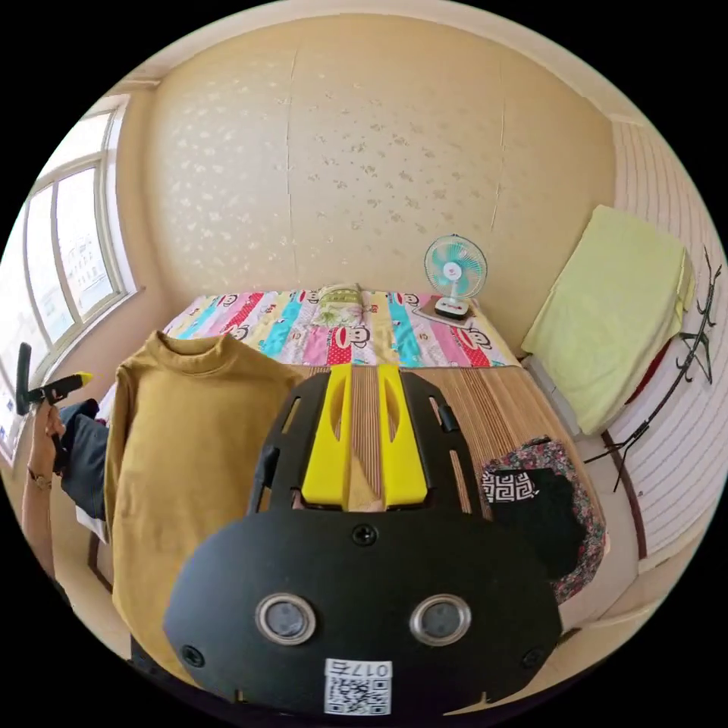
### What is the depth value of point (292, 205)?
Roughly 98.7 cm

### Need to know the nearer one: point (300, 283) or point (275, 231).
Point (275, 231)

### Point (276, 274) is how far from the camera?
Roughly 127.5 cm

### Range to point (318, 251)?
Roughly 118.9 cm

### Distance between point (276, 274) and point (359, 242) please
Roughly 59.2 cm

